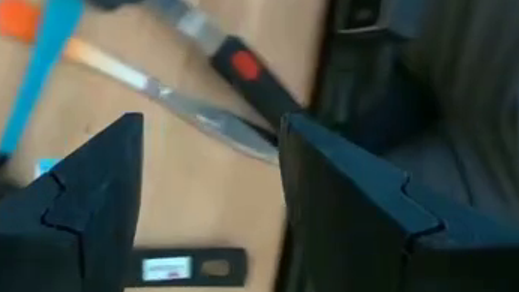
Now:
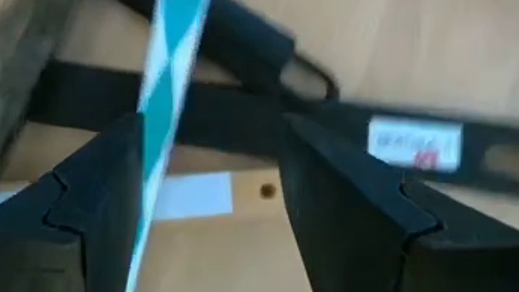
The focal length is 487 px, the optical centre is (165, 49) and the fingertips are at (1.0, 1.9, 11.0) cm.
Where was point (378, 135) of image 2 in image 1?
[148, 266]
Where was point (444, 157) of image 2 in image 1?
[182, 272]
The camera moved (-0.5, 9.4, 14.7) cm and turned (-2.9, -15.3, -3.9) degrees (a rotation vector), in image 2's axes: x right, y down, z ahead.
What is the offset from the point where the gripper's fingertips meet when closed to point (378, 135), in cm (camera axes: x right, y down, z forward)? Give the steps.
Match in image 1: (148, 266)
Lens distortion: small
Without the rotation = (148, 266) rotated by (2.9, 15.3, 3.9) degrees = (265, 244)
Parallax in x = 265 - 378 = -113 px
Pixels from centre = 265 - 165 = 100 px
Depth = (focal length · move right - pixels from centre · move ahead) / parallax = (487 · (-0.5) - 100 · 14.7) / (-113) = (-243.5 - 1470) / (-113) = -1713.5 / (-113) = 15.2 cm
Right of the camera = (x - centre x) · depth / focal length = (378 - 165) · 15.2 / 487 = 6.6 cm
Down from the camera = (y - centre y) · depth / focal length = (135 - 49) · 15.2 / 487 = 2.7 cm
From the fingertips = (right, down, depth) - fingertips = (6.6, 2.7, 15.2) - (1.0, 1.9, 11.0) = (5.6, 0.8, 4.2) cm
Between the fingers? no
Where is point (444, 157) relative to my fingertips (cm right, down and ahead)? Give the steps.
Match in image 1: (182, 272)
Lens distortion: small
Without the rotation = (182, 272) rotated by (2.9, 15.3, 3.9) degrees = (300, 256)
Parallax in x = 300 - 444 = -144 px
Pixels from centre = 300 - 165 = 135 px
Depth = (focal length · move right - pixels from centre · move ahead) / parallax = (487 · (-0.5) - 135 · 14.7) / (-144) = (-243.5 - 1984.5) / (-144) = -2228 / (-144) = 15.5 cm
Right of the camera = (x - centre x) · depth / focal length = (444 - 165) · 15.5 / 487 = 8.9 cm
Down from the camera = (y - centre y) · depth / focal length = (157 - 49) · 15.5 / 487 = 3.4 cm
From the fingertips = (right, down, depth) - fingertips = (8.9, 3.4, 15.5) - (1.0, 1.9, 11.0) = (7.9, 1.5, 4.5) cm
Between the fingers? no
